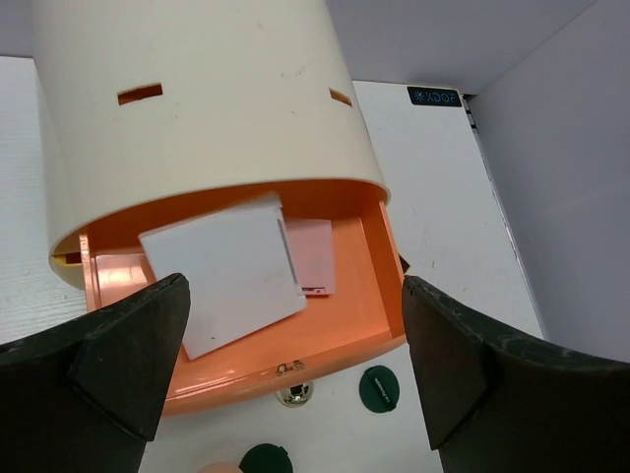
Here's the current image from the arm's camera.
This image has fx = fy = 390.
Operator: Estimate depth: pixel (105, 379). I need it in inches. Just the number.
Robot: 3.5
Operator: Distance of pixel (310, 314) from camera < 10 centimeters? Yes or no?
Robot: No
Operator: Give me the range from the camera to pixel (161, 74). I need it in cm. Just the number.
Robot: 19.0
